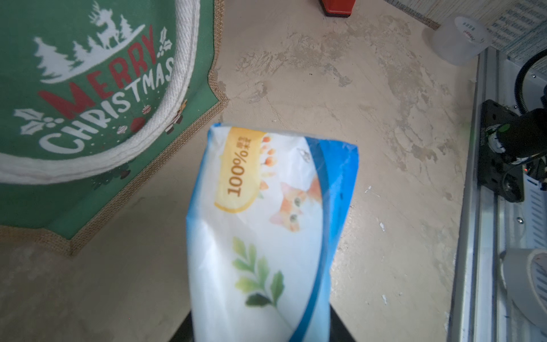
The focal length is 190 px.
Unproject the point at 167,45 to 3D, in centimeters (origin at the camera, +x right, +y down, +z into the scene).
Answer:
(-7.4, -8.7, 14.6)

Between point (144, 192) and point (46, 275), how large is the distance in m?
0.116

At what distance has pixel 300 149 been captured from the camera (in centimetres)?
7.9

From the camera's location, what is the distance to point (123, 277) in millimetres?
199

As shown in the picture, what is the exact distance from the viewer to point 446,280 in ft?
0.815

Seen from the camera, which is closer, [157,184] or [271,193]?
[271,193]

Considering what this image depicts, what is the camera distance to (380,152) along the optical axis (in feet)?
0.964

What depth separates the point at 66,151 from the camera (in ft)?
0.434

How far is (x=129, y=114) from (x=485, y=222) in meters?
0.480

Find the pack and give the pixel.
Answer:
(266,231)

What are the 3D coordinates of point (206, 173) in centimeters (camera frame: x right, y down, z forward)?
(-2.3, 0.3, 7.6)

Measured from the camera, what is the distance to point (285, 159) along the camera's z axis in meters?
0.078

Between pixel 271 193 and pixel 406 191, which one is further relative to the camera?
pixel 406 191

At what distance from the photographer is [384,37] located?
37.5 centimetres

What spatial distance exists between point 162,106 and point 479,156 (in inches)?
19.21

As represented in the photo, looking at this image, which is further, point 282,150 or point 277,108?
point 277,108

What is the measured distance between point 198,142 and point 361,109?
258mm

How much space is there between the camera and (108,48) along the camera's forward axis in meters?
0.112
